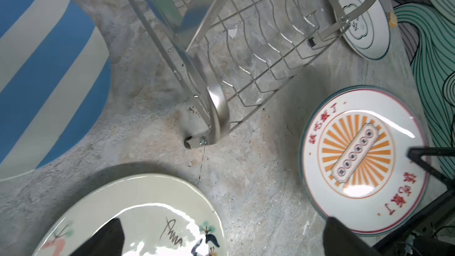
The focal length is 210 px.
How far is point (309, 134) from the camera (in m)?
0.293
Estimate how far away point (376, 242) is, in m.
0.394
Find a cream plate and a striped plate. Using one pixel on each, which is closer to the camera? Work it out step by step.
Cream plate: pixel (364, 184), depth ~ 31.6 cm
Striped plate: pixel (20, 65), depth ~ 21.5 cm
Depths: 21.5 < 31.6
Answer: striped plate
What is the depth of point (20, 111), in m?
0.209
